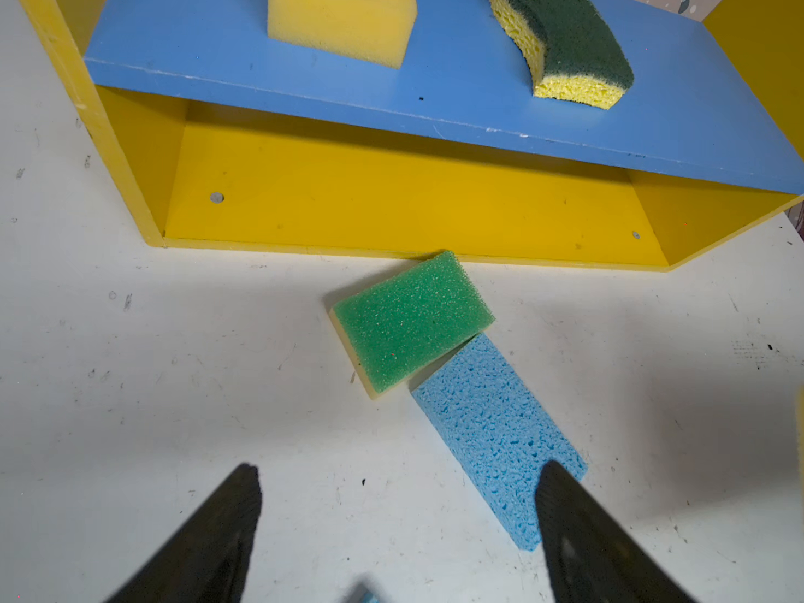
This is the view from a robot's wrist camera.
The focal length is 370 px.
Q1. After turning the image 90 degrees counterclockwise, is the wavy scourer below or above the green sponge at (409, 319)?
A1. Above.

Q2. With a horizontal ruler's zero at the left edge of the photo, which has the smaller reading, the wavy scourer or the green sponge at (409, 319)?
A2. The green sponge.

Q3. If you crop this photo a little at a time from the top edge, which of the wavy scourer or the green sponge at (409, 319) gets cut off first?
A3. The wavy scourer.

